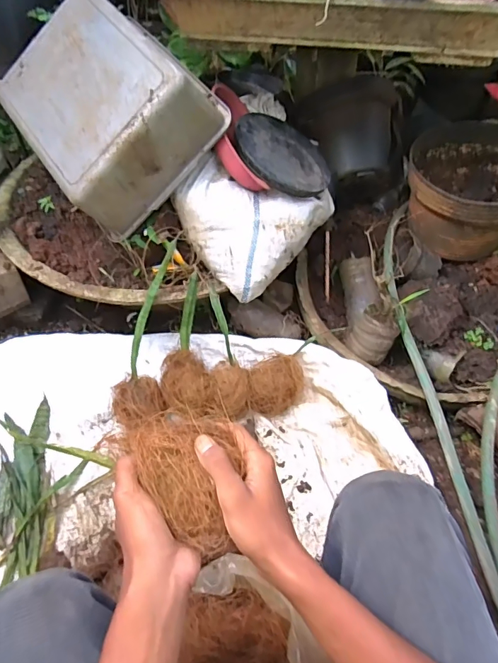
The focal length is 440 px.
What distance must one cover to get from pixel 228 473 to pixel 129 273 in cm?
56.6

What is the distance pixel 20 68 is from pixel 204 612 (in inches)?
36.27

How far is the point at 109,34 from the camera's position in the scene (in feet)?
2.254

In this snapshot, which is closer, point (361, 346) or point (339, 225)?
point (361, 346)

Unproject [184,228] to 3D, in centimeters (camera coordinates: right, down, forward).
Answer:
(-11.9, -19.0, 80.2)

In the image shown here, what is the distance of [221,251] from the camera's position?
79.0 centimetres

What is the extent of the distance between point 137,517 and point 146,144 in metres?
0.544

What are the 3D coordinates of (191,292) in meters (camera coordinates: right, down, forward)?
(-0.106, -0.071, 0.800)

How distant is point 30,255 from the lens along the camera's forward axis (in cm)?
84.5

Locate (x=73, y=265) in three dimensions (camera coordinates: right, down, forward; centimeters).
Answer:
(-34.1, -12.9, 84.8)

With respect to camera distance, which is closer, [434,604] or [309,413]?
[434,604]

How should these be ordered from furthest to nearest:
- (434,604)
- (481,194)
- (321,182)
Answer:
1. (481,194)
2. (321,182)
3. (434,604)

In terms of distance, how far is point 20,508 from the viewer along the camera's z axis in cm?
72.6

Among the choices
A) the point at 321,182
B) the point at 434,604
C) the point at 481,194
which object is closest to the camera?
the point at 434,604

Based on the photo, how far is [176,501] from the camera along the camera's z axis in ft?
1.167

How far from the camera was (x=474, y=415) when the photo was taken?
2.675 feet

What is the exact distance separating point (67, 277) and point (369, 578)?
27.45 inches

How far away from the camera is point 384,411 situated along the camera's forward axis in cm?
78.7

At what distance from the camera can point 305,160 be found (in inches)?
32.76

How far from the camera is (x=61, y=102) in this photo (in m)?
0.716

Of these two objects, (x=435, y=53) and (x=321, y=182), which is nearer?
(x=435, y=53)

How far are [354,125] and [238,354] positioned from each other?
1.904 ft

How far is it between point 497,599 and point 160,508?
607 mm
